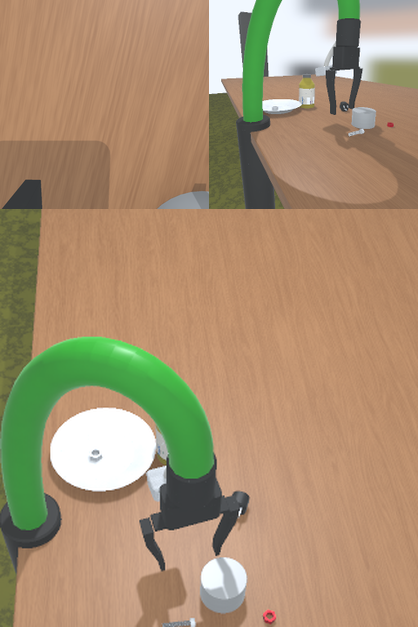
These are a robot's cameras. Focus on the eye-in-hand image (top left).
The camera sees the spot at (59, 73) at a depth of 134 mm.
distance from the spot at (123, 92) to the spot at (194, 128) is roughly 40 mm
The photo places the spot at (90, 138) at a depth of 140 mm.
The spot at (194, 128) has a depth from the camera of 137 mm.
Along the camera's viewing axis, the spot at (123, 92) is 135 mm out.
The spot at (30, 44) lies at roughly 132 mm from the camera.
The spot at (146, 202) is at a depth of 145 mm.
